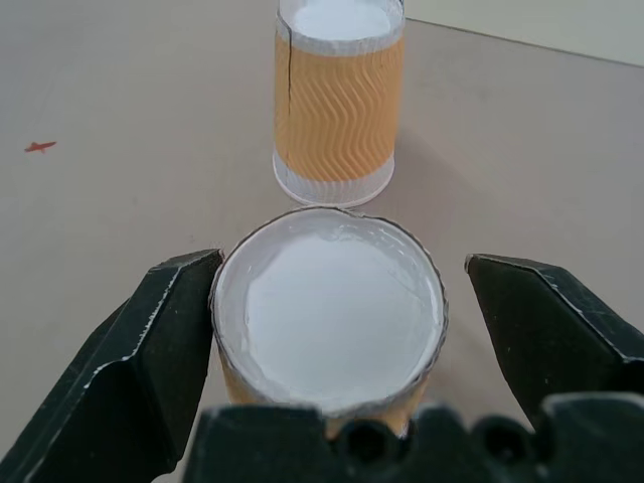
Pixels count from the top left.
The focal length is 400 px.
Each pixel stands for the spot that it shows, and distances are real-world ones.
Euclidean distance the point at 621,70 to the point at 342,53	0.270 m
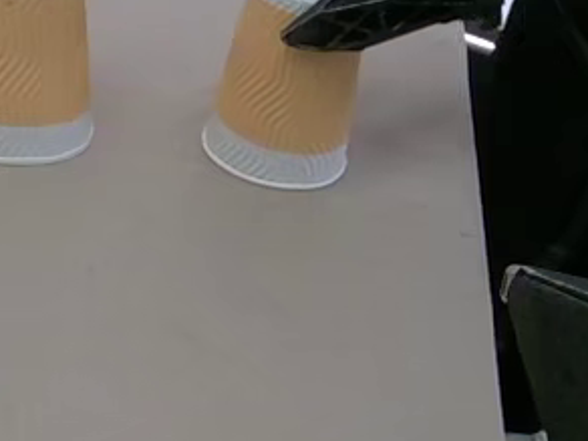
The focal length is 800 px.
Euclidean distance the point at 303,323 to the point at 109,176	0.116 m
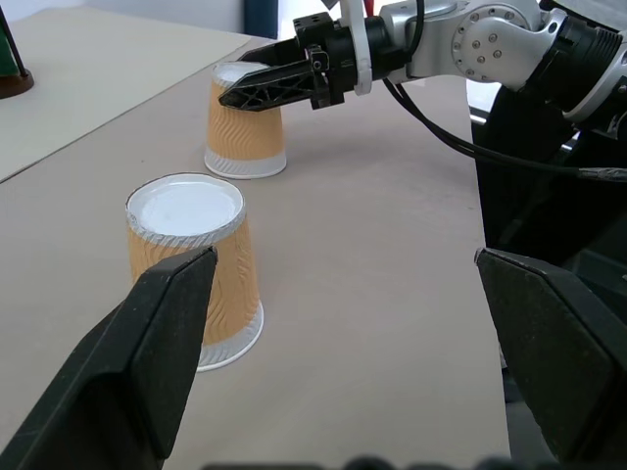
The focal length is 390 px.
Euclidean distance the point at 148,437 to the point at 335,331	0.175 m
